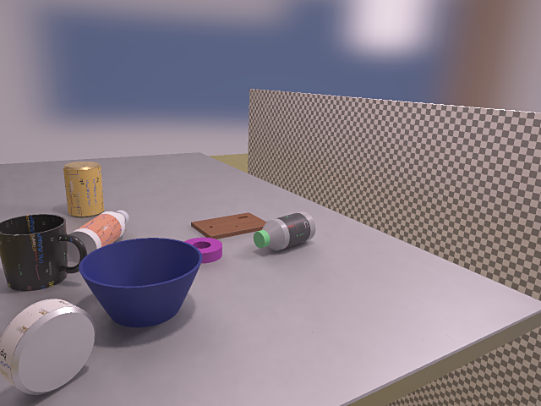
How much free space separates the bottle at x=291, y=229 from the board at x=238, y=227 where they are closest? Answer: 0.06 m.
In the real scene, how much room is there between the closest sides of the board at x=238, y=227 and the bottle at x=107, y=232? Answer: 0.12 m.
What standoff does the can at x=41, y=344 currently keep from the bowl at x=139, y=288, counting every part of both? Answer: 0.04 m.
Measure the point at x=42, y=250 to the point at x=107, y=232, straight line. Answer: 0.14 m.
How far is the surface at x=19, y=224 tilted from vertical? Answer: 3°.
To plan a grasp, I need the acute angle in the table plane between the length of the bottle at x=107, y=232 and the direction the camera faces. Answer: 4°.
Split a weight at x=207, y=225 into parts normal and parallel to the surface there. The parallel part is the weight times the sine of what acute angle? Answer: 0°.
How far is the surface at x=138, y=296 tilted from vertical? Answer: 22°.
